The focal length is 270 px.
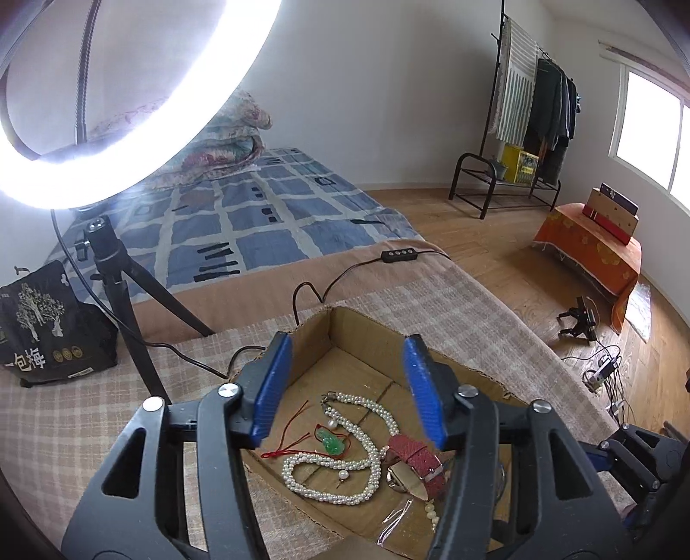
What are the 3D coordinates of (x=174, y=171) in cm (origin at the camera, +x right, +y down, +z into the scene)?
(-57.5, -33.7, 70.5)

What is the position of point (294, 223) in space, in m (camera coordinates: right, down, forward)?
(-0.113, -0.105, 0.567)

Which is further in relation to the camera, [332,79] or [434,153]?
[434,153]

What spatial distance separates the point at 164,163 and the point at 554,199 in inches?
122.54

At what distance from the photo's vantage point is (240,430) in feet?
0.20

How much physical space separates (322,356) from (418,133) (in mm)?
1740

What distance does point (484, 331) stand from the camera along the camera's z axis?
0.33m

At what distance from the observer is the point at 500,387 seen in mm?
197

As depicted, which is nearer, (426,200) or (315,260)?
(315,260)

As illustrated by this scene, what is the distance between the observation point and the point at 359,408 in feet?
0.76

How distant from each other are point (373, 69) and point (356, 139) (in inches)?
18.06

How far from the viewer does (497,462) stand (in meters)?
0.04

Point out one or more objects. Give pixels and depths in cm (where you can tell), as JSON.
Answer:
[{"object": "red-strapped watch", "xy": [416, 459], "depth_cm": 14.8}, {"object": "tripod", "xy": [117, 278], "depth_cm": 15.5}, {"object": "white pearl necklace", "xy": [341, 474]}, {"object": "black bag", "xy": [48, 328]}]

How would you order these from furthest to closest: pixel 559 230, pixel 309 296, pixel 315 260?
pixel 559 230 > pixel 315 260 > pixel 309 296

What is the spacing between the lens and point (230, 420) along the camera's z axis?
0.212 feet

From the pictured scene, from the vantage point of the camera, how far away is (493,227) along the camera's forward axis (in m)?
1.48

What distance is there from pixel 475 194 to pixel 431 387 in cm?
216.8

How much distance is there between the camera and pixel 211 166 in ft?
2.53
